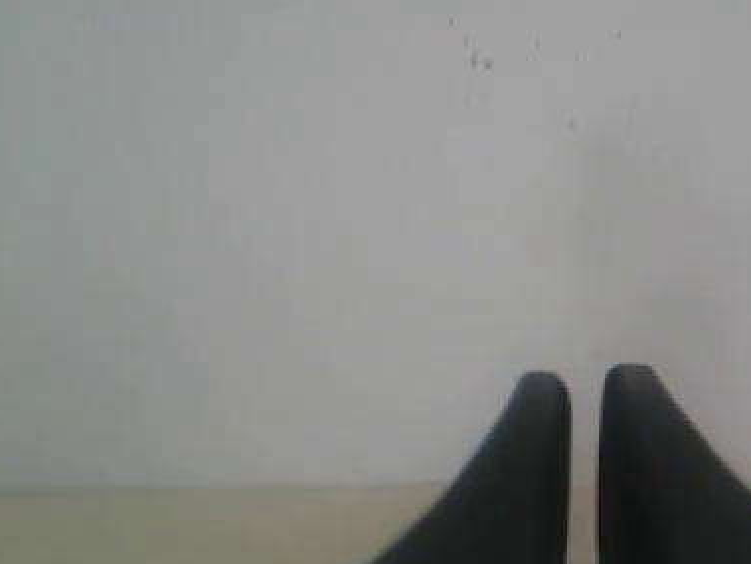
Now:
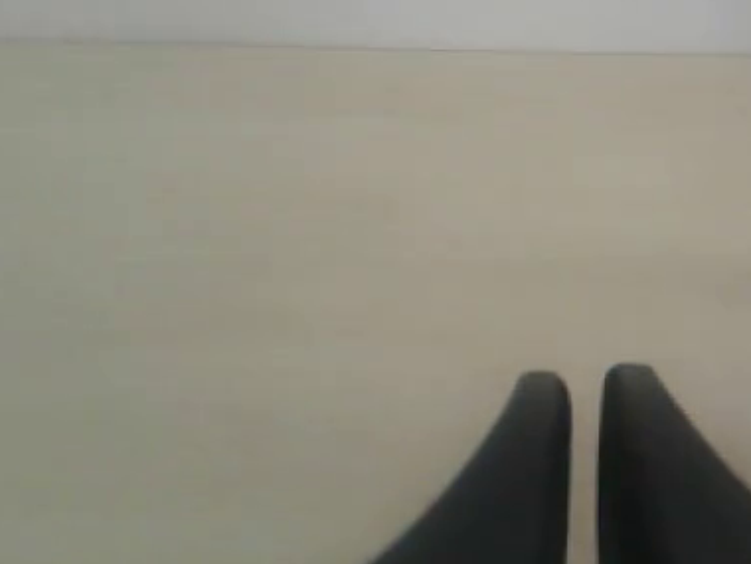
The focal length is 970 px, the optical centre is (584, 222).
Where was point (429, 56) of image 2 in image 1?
[273, 498]
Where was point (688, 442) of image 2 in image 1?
on the gripper
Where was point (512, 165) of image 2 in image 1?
out of view
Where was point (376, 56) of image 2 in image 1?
[219, 501]
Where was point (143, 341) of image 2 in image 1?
out of view
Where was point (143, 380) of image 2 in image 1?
out of view
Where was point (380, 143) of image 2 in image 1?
out of view
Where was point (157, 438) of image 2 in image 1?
out of view
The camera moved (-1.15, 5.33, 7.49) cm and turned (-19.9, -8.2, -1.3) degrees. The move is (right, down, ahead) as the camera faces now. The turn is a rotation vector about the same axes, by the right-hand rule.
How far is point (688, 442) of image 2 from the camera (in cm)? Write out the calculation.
Same point in image 1: it moves with the camera, so can't triangulate
Estimated depth ≈ 9.6 cm
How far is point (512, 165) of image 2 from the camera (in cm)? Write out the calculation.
Same point in image 1: out of view, so can't triangulate
Estimated depth ≈ 54.8 cm
